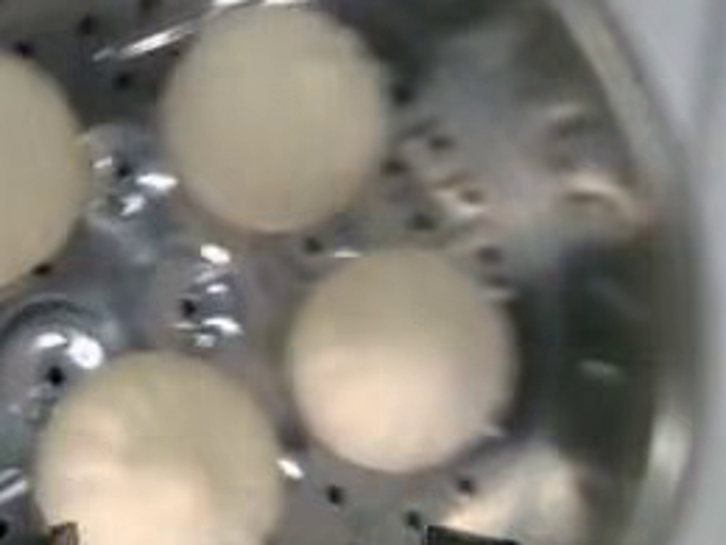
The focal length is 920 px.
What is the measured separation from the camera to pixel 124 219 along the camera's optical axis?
300 millimetres

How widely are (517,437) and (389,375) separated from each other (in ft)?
0.204

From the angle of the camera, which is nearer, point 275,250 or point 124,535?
point 124,535

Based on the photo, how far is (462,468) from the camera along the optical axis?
0.328 m

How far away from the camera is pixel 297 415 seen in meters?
0.310

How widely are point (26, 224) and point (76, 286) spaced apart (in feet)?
0.137

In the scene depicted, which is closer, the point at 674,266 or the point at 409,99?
the point at 674,266

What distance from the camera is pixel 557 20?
303 millimetres

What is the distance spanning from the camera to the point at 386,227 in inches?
13.20

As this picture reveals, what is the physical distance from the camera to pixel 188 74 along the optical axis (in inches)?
11.63

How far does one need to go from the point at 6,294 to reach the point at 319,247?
10.9 centimetres

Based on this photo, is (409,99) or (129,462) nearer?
(129,462)

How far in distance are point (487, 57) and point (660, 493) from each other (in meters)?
0.151

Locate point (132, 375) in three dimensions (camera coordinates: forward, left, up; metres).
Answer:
(0.256, 0.067, -0.030)

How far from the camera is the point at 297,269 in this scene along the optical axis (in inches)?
12.61

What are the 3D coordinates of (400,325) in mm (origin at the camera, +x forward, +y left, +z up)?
(287, -10, -17)

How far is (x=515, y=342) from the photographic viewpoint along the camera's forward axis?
32.5 centimetres

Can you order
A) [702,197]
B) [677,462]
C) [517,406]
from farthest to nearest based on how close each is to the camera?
[702,197], [517,406], [677,462]

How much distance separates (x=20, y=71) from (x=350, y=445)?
0.501 ft

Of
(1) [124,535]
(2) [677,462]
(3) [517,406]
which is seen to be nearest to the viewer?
(1) [124,535]

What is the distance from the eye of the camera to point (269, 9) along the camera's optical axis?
300 mm

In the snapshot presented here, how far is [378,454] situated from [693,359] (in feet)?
0.320

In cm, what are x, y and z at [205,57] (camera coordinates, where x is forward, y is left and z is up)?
(29.3, 5.1, 6.9)
